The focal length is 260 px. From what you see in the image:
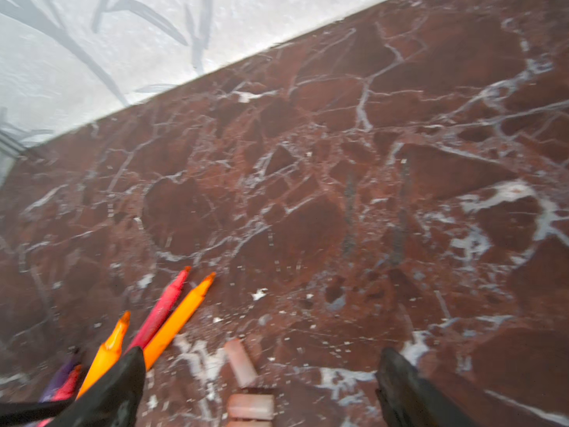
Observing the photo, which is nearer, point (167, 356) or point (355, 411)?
point (355, 411)

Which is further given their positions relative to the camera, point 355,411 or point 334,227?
point 334,227

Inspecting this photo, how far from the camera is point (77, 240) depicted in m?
0.394

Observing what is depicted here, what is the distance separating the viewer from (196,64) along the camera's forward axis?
51.1cm

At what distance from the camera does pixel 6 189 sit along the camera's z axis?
0.562 m

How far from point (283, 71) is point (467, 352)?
390 millimetres

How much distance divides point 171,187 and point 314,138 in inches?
8.54

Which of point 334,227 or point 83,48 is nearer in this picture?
point 334,227

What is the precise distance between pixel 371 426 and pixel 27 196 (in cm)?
71.8

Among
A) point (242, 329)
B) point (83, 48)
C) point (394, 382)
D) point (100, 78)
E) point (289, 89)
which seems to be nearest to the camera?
point (394, 382)

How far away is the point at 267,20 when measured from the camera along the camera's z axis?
454 mm

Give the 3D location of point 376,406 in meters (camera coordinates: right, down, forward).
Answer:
(0.066, 0.132, 0.203)

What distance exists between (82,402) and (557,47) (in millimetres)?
439

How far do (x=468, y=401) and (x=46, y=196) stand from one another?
690mm

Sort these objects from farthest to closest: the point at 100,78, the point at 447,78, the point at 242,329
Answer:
1. the point at 100,78
2. the point at 447,78
3. the point at 242,329

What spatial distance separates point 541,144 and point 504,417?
8.14 inches

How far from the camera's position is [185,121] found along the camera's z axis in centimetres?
44.0

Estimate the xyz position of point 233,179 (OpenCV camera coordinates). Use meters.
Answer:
(-0.071, -0.043, 0.346)

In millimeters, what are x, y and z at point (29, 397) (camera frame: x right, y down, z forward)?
(-312, 210, 293)

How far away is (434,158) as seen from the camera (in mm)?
275

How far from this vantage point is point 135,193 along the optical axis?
398mm

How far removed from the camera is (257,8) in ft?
1.441

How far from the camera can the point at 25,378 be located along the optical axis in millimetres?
306
